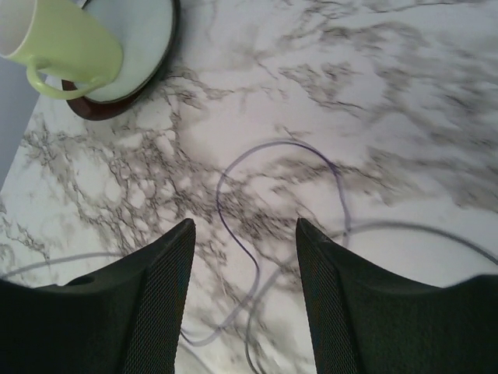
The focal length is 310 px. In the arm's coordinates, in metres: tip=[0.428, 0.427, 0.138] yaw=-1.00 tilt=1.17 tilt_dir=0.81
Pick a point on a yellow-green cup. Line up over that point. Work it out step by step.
Yellow-green cup: at (50, 37)
Where the gripper would land: (314, 239)
Error right in the picture ≈ -0.209 m
Error up in the picture ≈ 0.190 m
Picture right, in the arm's axes = (cos(yaw), sin(yaw)) = (cos(-1.00), sin(-1.00)) = (0.540, -0.841)
Picture up, in the arm's axes = (-sin(yaw), cos(yaw)) = (0.841, 0.540)
Move = error right × picture right + error up × picture up = -0.209 × (0.540, -0.841) + 0.190 × (0.841, 0.540) = (0.047, 0.278) m
Target = tip + move = (0.428, 0.427) + (0.047, 0.278) = (0.475, 0.705) m
Distance to move = √(0.047² + 0.278²) = 0.282 m
Already lined up (within 0.02 m)? 0.282 ≥ 0.02, so no
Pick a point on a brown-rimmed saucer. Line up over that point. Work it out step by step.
Brown-rimmed saucer: at (89, 109)
Where the gripper would land: (314, 239)
Error right in the picture ≈ -0.264 m
Error up in the picture ≈ 0.164 m
Picture right, in the arm's axes = (cos(yaw), sin(yaw)) = (cos(-1.00), sin(-1.00)) = (0.540, -0.841)
Picture up, in the arm's axes = (-sin(yaw), cos(yaw)) = (0.841, 0.540)
Move = error right × picture right + error up × picture up = -0.264 × (0.540, -0.841) + 0.164 × (0.841, 0.540) = (-0.005, 0.311) m
Target = tip + move = (0.428, 0.427) + (-0.005, 0.311) = (0.423, 0.738) m
Distance to move = √((-0.005)² + 0.311²) = 0.311 m
Already lined up (within 0.02 m)? 0.311 ≥ 0.02, so no
